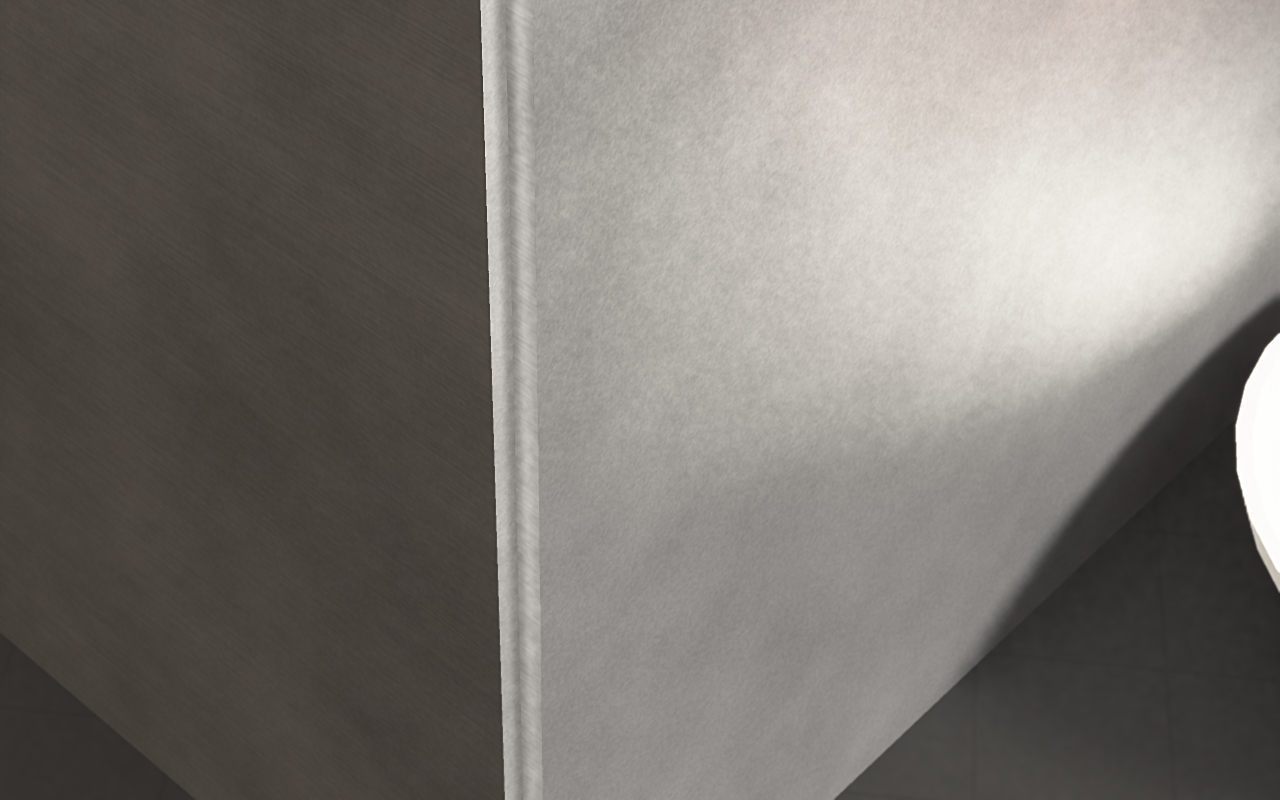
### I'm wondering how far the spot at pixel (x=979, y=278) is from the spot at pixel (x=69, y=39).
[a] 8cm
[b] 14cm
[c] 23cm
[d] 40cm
[b] 14cm

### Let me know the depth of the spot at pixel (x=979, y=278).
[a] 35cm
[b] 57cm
[a] 35cm

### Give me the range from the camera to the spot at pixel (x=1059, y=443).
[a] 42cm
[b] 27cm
[a] 42cm

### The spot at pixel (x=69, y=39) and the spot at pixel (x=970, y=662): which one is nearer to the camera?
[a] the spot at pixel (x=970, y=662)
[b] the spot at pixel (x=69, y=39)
[b] the spot at pixel (x=69, y=39)

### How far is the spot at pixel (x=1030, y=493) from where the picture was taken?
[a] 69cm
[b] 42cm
[b] 42cm

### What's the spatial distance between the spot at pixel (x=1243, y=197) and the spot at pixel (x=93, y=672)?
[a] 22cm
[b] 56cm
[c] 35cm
[a] 22cm

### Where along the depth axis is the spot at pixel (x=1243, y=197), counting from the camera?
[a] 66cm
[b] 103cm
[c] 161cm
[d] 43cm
[d] 43cm

